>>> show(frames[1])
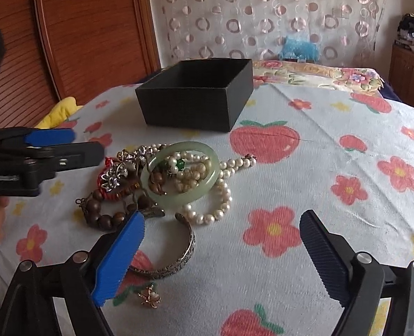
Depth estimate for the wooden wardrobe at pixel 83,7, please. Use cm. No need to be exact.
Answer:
It's roughly 71 cm from the lens.
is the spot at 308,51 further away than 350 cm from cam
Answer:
no
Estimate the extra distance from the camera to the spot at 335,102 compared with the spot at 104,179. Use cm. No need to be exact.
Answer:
That's about 8 cm.
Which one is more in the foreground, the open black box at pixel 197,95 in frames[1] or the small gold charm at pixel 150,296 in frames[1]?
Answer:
The small gold charm, by the look of it.
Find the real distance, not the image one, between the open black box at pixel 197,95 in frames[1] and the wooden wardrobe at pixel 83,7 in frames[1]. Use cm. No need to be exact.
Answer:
Looks like 104 cm.
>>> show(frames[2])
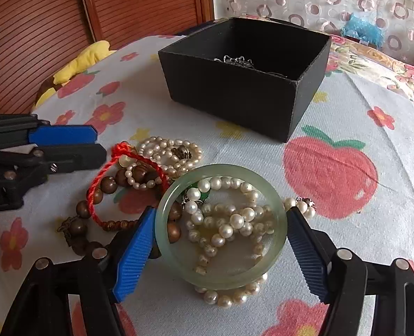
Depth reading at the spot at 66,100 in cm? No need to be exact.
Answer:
Roughly 27 cm from the viewpoint.
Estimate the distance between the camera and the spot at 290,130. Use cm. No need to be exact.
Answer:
Somewhere near 15 cm.
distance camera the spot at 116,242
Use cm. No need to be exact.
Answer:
Somewhere near 8 cm.
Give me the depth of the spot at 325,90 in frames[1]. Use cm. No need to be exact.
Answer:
Approximately 31 cm.
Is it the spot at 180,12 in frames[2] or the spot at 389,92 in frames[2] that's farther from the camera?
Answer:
That's the spot at 180,12 in frames[2].
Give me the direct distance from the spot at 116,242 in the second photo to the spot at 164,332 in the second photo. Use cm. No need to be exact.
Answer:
That's roughly 6 cm.
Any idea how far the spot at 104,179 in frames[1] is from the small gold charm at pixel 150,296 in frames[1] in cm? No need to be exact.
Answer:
Roughly 13 cm in a straight line.
